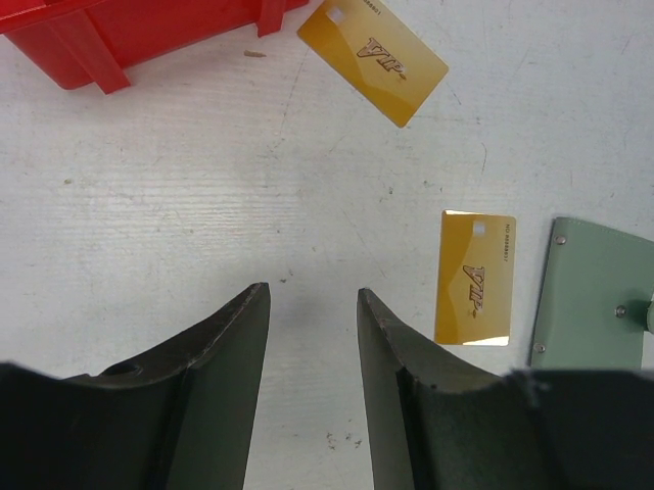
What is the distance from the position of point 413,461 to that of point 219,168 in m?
0.196

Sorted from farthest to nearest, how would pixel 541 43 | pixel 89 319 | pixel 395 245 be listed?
1. pixel 541 43
2. pixel 395 245
3. pixel 89 319

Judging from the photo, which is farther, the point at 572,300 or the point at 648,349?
the point at 648,349

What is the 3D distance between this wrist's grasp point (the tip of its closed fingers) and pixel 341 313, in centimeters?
9.4

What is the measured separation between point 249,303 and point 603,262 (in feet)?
0.824

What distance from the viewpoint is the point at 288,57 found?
0.235m

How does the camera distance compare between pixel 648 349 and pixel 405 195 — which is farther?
pixel 648 349

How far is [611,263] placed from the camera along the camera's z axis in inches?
10.41

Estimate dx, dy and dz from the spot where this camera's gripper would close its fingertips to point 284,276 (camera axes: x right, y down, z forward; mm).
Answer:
(-18, -2, 83)

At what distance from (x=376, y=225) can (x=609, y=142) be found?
0.606 feet

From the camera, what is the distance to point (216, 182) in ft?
0.739

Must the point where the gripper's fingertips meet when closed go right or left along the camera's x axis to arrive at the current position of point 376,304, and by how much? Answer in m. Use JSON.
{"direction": "right", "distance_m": 0.020}

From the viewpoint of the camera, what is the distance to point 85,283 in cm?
21.1

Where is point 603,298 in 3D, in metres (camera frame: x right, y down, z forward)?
(0.185, 0.033, 0.264)

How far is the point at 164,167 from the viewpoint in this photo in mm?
220

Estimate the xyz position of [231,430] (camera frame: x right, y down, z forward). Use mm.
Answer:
(-22, 43, 96)

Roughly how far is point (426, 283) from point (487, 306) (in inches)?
1.81

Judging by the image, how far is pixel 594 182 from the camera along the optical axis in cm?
27.8

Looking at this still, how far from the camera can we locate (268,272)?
231 mm

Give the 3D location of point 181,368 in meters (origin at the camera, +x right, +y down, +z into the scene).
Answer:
(-0.027, 0.022, 0.074)

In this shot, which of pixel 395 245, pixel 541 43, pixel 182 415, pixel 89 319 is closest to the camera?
pixel 182 415

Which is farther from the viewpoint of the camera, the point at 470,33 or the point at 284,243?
the point at 470,33

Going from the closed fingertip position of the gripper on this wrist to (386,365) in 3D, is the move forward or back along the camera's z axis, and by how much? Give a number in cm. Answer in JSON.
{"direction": "back", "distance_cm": 6.9}

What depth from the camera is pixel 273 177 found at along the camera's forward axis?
0.232 m

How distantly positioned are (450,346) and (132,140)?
22.3 cm

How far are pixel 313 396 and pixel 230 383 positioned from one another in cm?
15.1

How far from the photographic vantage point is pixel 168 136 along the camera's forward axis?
0.220 metres
